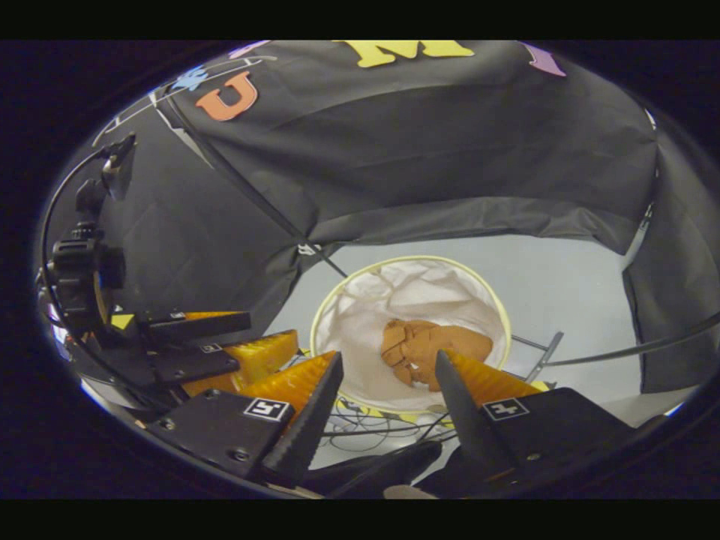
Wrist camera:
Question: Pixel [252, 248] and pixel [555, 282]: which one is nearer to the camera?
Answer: pixel [555, 282]

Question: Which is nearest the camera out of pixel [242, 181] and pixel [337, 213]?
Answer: pixel [242, 181]

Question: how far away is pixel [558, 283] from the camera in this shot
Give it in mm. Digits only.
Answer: 585

